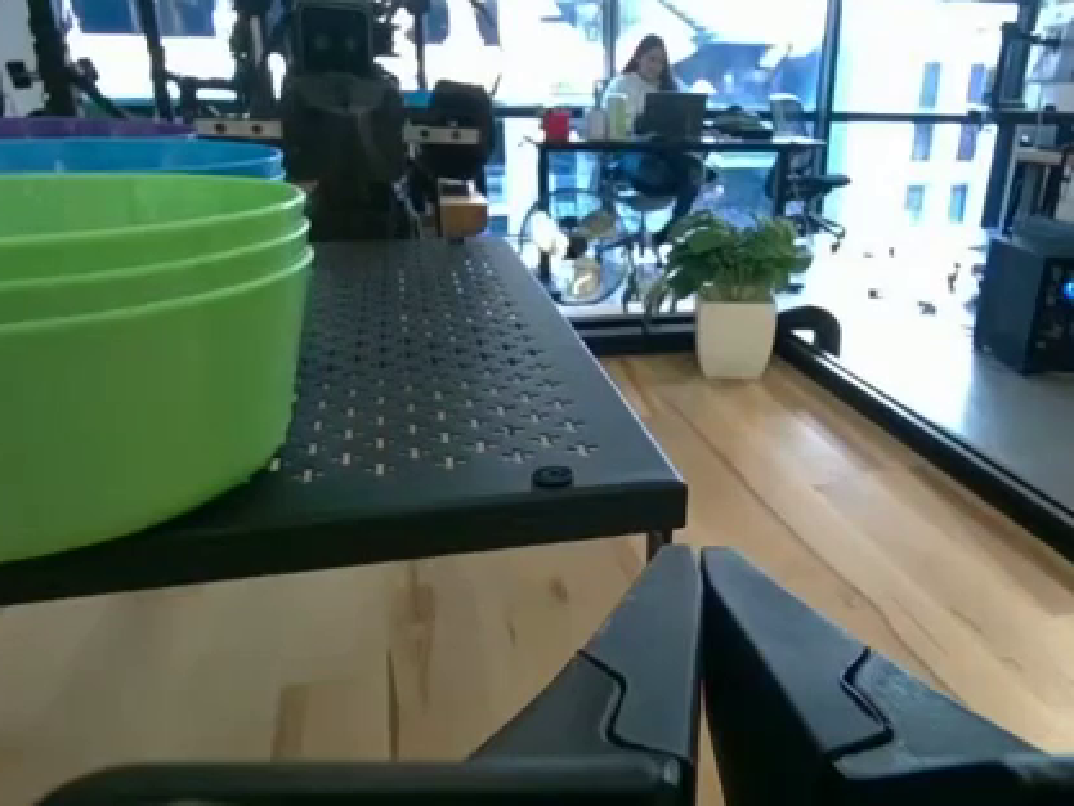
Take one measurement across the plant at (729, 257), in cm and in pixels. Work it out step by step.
Real span: about 11.2 cm
Endpoints: (670, 254), (808, 262)
Span in the image = sqrt((808 - 670)^2 + (262 - 254)^2) = 138 px
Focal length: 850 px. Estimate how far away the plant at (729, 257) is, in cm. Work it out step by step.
Distance = focal length * real span / span in the image = 850 * 11.2 / 138 = 69.0 cm
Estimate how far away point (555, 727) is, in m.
0.062
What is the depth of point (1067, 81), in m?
3.973
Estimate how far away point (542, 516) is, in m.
0.180
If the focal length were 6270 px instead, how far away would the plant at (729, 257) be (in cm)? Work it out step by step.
Distance = focal length * real span / span in the image = 6270 * 11.2 / 138 = 508.9 cm
